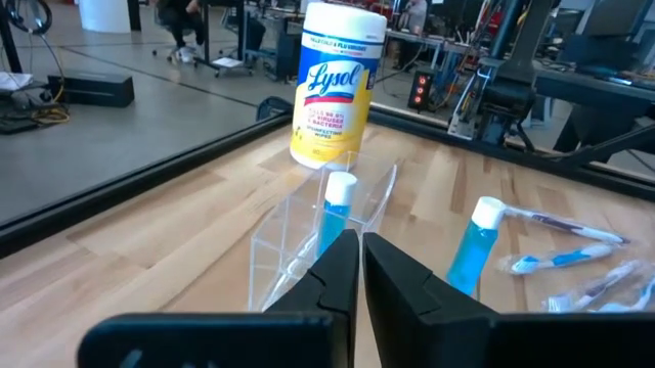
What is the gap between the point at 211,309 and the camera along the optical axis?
0.247m

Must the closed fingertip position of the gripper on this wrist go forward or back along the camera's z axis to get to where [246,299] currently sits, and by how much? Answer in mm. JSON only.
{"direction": "forward", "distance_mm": 151}

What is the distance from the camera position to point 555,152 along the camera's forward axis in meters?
0.675

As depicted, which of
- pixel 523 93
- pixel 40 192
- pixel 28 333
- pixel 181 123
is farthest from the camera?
pixel 181 123

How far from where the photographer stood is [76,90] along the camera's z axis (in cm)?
272.2

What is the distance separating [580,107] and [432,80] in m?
2.736

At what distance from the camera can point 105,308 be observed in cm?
23.4

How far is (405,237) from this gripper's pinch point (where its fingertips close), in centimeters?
27.2

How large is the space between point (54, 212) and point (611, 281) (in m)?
0.546

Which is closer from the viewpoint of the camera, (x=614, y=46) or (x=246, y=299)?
(x=246, y=299)

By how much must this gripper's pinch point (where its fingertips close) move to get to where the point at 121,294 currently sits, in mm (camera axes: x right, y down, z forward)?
(-167, 62, 136)

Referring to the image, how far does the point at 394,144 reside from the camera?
24.64 inches

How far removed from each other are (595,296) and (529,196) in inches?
8.86

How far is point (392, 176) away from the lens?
1.638 feet

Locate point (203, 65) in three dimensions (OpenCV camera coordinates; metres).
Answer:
(-1.737, -1.660, 4.500)

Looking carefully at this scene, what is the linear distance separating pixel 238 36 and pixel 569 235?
462.2cm

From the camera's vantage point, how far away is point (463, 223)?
41.4 cm

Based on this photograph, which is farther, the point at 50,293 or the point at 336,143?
the point at 336,143

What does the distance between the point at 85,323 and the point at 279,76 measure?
4.557 meters

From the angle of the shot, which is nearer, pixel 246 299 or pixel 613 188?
pixel 246 299

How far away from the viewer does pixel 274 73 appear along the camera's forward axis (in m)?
4.426

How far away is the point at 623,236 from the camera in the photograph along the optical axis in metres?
0.442

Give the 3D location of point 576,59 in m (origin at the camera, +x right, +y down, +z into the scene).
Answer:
(0.831, -0.431, 1.105)

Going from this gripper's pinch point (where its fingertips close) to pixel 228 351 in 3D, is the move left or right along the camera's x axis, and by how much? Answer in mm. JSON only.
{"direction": "left", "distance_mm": 21}

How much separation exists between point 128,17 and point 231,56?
5.907ft

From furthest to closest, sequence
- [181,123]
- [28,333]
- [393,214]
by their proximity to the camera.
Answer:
[181,123] → [393,214] → [28,333]

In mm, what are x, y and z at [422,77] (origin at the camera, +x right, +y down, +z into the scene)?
(1037, -1248, 3737)
